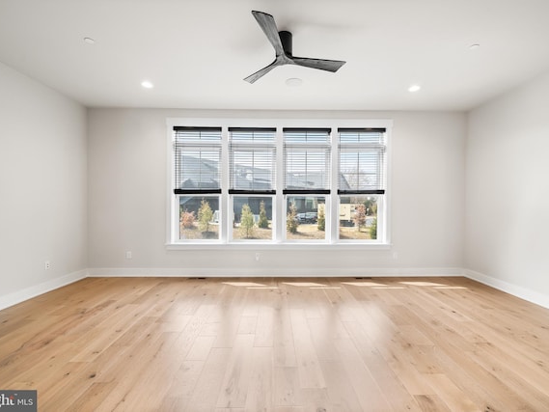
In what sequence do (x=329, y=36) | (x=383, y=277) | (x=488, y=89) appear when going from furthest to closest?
(x=383, y=277)
(x=488, y=89)
(x=329, y=36)

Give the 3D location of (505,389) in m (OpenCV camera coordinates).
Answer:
(1.54, 1.22, 1.83)

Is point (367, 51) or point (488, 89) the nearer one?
point (367, 51)

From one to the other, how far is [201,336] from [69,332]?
1275mm

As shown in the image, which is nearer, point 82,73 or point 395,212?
point 82,73

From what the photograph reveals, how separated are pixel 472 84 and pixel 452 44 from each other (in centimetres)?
123

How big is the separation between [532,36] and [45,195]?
597 centimetres

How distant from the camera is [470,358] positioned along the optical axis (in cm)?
221

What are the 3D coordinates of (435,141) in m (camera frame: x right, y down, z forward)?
(2.79, -1.11, 4.77)

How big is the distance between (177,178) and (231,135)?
3.88ft

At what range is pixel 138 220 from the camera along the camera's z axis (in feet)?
15.6

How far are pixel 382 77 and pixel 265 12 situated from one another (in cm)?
184

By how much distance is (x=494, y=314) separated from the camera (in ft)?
10.2

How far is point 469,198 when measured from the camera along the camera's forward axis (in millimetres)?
4683

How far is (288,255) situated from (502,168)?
11.5 ft

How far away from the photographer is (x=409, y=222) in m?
4.77

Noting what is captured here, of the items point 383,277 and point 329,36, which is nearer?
point 329,36

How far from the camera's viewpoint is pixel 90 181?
187 inches

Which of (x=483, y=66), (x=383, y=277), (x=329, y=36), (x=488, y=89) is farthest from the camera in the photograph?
(x=383, y=277)

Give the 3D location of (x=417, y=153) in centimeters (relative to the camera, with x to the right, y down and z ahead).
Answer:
(247, -90, 477)

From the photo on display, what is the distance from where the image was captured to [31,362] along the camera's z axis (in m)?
2.17

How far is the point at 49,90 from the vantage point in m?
3.98

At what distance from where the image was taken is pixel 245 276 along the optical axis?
4.74 metres
